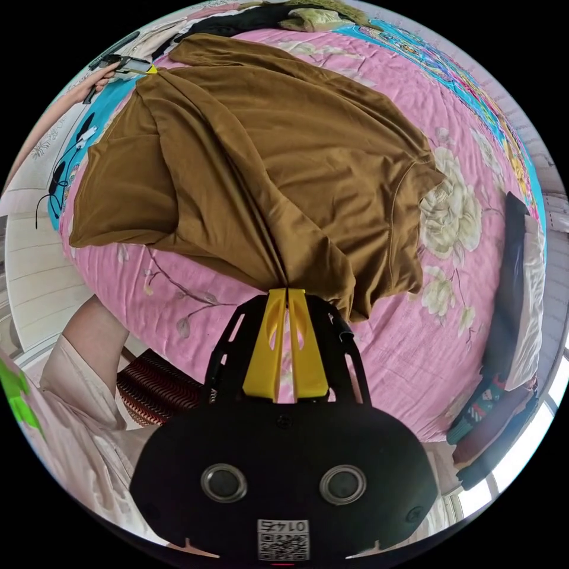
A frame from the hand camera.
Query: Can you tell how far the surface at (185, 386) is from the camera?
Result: Approx. 47.1 cm
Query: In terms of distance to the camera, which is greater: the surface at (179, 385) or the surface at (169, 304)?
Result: The surface at (179, 385)
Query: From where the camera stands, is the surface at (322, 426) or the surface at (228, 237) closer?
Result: The surface at (322, 426)
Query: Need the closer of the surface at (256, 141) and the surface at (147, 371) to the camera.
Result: The surface at (256, 141)
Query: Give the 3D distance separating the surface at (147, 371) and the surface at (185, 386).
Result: Approx. 18.1 cm
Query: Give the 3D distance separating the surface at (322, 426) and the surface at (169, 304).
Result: Approx. 24.6 cm
